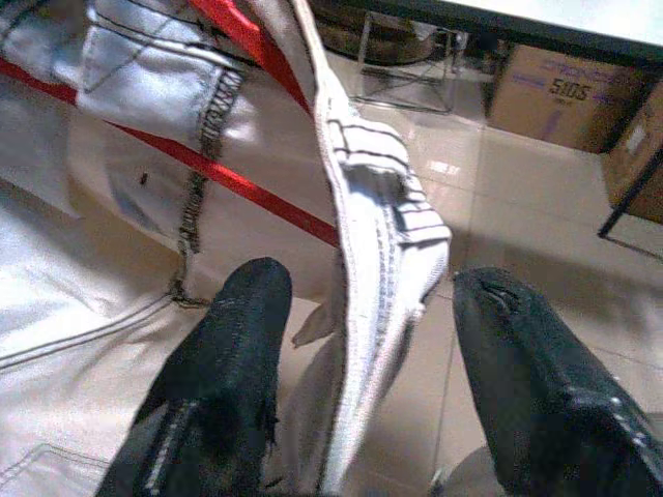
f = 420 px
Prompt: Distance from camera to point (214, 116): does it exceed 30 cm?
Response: Nope

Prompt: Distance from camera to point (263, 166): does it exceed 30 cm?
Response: Nope

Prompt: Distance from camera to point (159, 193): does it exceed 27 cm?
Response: Nope

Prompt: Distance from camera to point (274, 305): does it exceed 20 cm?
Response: Nope

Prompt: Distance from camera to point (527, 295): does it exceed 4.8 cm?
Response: Yep

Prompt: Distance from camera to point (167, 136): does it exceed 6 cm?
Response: Yep

